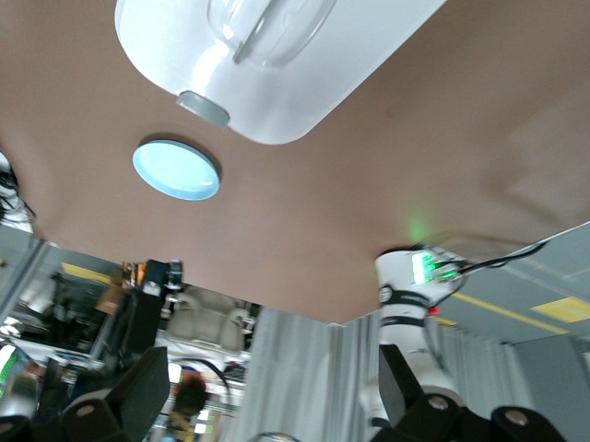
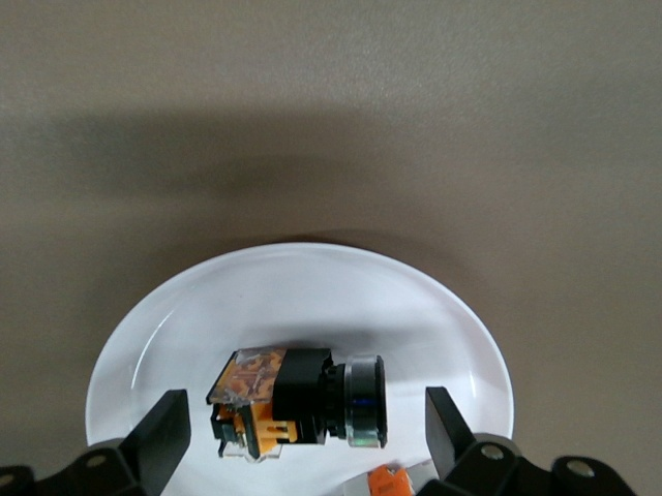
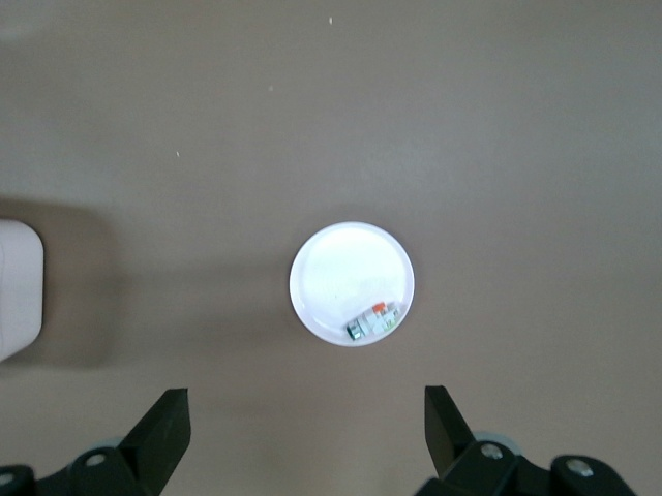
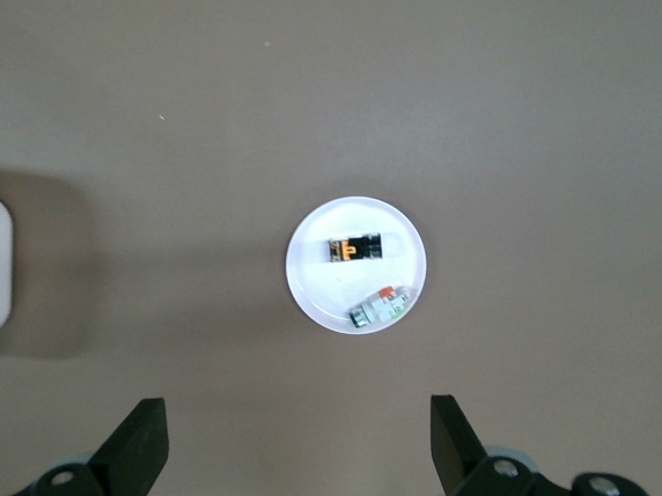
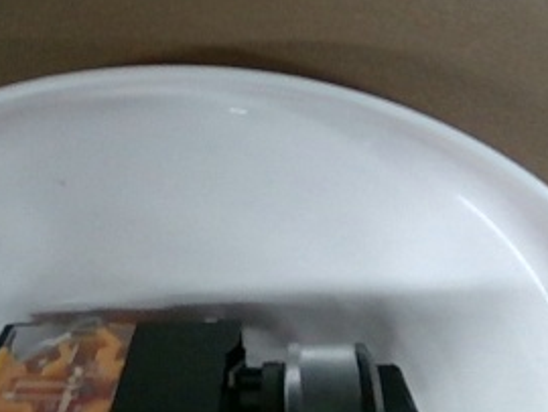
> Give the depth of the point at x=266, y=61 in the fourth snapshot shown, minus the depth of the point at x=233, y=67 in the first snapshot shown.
19 centimeters.
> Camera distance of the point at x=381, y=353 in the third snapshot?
62 centimeters.
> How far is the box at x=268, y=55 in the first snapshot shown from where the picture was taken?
37 centimeters.
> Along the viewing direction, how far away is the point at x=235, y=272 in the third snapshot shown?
61 centimeters.
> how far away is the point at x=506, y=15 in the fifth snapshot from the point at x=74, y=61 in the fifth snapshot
7 centimeters.
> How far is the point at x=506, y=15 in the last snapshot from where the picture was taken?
13 centimeters.
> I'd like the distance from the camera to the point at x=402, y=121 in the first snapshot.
60 centimeters.
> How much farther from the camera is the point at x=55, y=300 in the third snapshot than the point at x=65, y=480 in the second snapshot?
51 centimeters.
